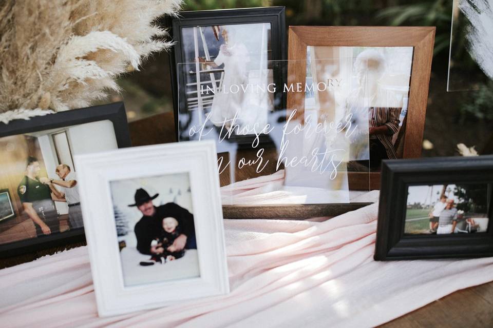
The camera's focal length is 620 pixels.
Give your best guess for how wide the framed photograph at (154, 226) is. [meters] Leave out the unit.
0.195

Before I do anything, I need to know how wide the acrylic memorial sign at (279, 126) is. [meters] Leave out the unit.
0.340

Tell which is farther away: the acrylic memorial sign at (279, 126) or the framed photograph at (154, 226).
acrylic memorial sign

